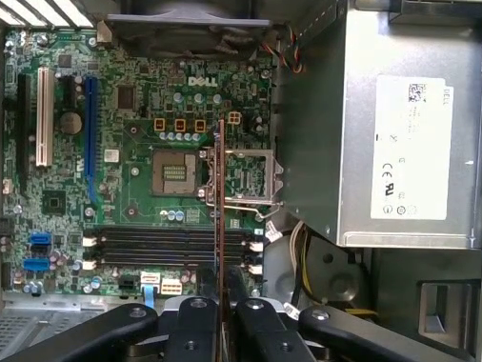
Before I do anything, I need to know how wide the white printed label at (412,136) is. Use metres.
0.042
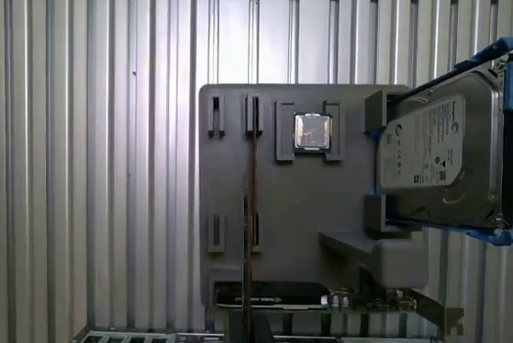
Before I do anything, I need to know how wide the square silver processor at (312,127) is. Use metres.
0.033
